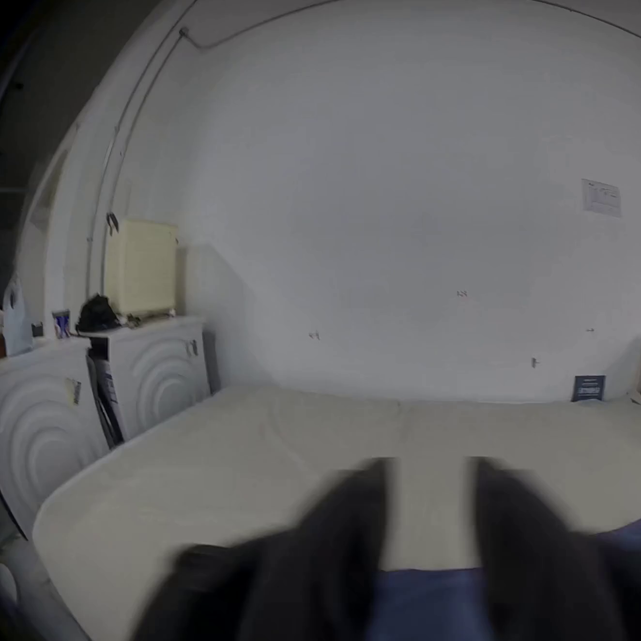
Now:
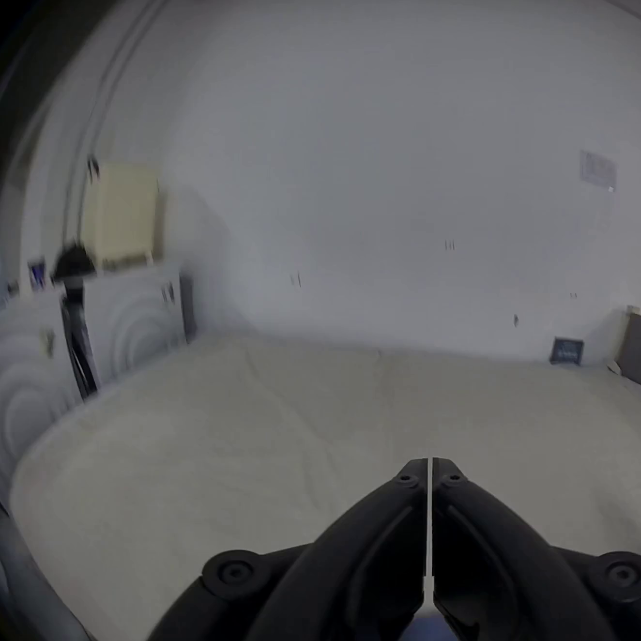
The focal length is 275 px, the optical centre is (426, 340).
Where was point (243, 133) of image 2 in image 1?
[255, 192]
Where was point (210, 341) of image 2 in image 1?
[234, 394]
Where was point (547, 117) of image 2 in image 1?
[545, 151]
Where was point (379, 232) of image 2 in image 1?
[391, 285]
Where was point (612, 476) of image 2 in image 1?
[633, 516]
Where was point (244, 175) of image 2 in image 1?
[259, 233]
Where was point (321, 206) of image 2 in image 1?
[334, 262]
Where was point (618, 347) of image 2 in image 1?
[640, 377]
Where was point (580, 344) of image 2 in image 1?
[602, 379]
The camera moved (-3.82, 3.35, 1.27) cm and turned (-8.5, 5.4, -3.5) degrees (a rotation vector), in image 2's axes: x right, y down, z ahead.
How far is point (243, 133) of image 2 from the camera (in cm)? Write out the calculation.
Match in image 1: (255, 192)
Lens distortion: too large to triangulate
Estimated depth ~ 86.5 cm
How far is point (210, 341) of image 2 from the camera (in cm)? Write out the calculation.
Match in image 1: (234, 394)
Lens distortion: too large to triangulate
Estimated depth ~ 90.4 cm
